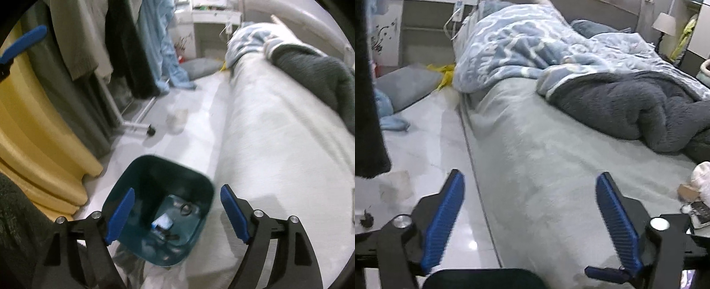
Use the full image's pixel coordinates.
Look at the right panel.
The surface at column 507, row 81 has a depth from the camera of 718 mm.
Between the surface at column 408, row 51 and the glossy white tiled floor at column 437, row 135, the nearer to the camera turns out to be the glossy white tiled floor at column 437, row 135.
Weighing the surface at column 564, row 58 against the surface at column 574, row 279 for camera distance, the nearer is the surface at column 574, row 279.
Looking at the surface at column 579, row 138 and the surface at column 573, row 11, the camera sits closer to the surface at column 579, row 138.
